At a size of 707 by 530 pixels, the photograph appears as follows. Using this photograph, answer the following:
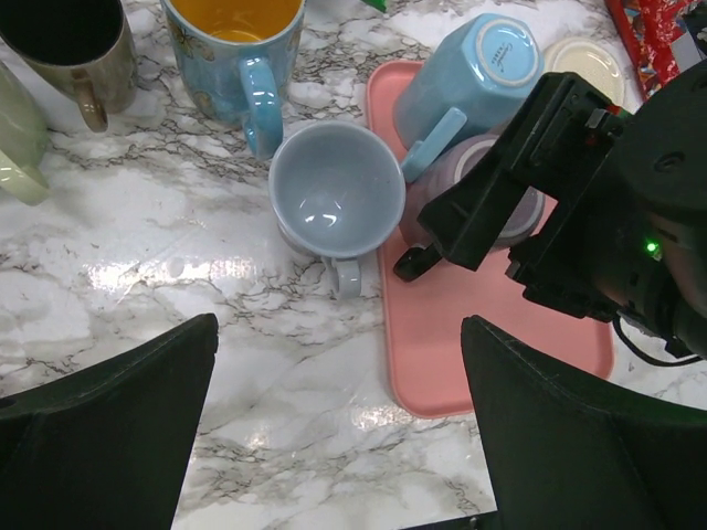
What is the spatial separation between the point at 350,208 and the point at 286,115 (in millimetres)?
105

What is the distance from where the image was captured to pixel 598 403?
73 millimetres

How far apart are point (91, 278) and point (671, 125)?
343 mm

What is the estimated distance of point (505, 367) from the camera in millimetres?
106

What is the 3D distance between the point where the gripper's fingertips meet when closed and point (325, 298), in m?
0.205

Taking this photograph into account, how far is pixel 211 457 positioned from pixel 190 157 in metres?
0.230

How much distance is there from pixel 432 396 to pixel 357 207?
173 millimetres

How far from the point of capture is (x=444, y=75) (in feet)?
0.973

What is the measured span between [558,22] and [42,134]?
1.562ft

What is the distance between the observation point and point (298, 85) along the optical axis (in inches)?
14.35

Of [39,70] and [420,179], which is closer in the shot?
[39,70]

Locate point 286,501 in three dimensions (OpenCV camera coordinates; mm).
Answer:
(-54, 178, 331)

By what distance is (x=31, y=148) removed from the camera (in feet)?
0.943

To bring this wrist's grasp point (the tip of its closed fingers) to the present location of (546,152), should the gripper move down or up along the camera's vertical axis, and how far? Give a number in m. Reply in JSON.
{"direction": "up", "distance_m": 0.072}

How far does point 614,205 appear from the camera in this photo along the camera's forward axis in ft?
0.617

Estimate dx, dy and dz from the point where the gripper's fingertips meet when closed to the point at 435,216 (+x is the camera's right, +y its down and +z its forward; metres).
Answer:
(0.055, -0.052, 0.119)

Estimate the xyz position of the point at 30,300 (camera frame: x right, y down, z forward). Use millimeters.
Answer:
(-230, 22, 301)

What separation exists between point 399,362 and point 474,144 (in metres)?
0.181

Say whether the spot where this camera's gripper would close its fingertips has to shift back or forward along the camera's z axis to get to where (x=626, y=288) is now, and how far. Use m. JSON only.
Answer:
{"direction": "forward", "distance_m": 0.030}

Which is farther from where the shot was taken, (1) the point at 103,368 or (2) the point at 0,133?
(2) the point at 0,133

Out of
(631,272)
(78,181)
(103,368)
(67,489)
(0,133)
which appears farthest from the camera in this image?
(78,181)

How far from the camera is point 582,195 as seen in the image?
0.633 feet

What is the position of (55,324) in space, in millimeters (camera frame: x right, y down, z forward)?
(-213, 38, 304)

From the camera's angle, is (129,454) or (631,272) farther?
(631,272)

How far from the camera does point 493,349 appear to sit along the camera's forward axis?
0.116 meters

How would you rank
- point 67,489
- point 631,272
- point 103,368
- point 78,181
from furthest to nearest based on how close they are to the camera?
point 78,181
point 631,272
point 103,368
point 67,489

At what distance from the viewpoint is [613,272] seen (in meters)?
0.186
